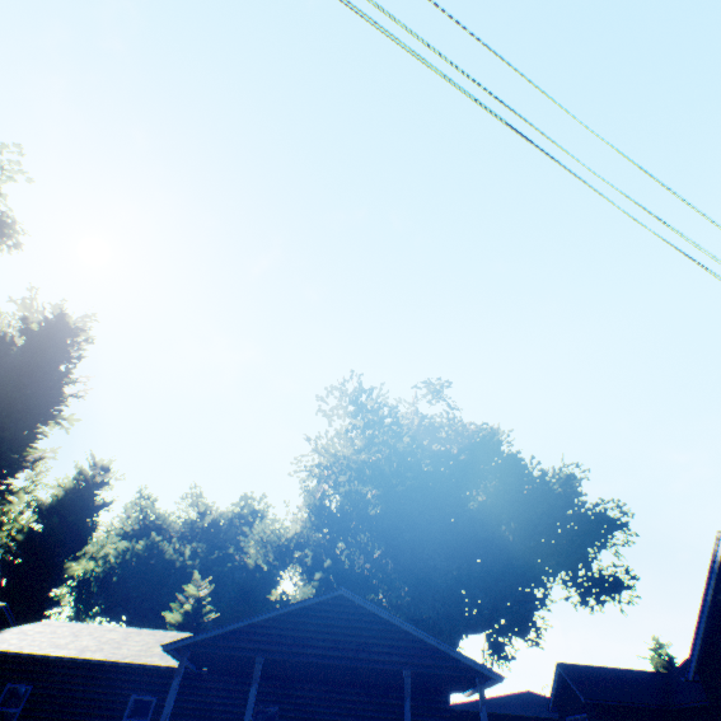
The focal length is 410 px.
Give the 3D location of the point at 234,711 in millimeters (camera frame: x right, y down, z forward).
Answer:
(-5077, 14326, 15877)

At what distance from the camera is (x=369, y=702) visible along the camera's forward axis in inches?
643

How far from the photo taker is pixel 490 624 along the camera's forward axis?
33073mm

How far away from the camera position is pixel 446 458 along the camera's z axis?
35.1 metres

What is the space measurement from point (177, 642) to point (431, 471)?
88.4 feet

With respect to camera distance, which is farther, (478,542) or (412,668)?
(478,542)

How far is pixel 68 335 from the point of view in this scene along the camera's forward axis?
14302 mm

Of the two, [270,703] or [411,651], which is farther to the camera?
[270,703]

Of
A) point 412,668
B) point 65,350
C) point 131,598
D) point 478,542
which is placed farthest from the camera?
point 131,598

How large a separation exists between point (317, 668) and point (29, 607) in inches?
1389

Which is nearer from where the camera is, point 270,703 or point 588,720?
point 270,703

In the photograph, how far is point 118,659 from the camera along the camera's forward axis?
15970 mm

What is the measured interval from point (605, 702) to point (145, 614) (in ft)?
160

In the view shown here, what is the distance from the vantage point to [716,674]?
16450 mm

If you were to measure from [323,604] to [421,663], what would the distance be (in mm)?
3890

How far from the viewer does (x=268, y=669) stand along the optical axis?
49.3 ft

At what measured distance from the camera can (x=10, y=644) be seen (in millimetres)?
16730

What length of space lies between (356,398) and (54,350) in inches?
914

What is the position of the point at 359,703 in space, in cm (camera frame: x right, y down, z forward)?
(-3, 1445, 1629)

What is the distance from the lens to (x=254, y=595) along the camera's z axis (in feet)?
173

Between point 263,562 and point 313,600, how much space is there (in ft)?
59.7

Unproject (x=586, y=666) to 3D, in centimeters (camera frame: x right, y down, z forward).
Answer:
(1596, 2170, 2722)

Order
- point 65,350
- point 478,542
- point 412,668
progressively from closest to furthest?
point 412,668
point 65,350
point 478,542
